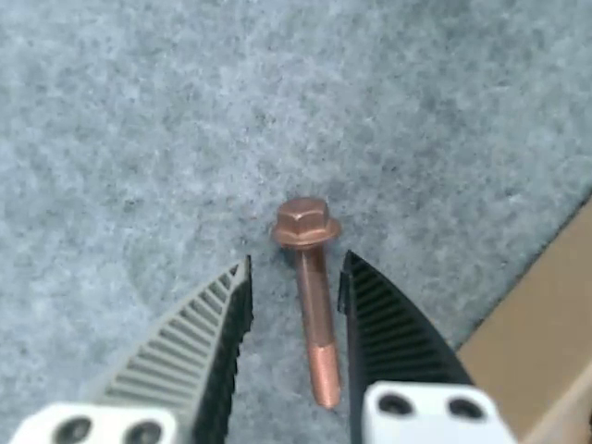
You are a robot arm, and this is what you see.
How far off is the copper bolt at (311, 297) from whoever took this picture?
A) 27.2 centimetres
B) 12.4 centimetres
B) 12.4 centimetres

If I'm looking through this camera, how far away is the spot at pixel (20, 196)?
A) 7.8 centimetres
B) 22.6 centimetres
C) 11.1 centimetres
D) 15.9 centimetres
C) 11.1 centimetres

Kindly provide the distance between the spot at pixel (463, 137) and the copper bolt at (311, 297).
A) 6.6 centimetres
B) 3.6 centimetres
A) 6.6 centimetres

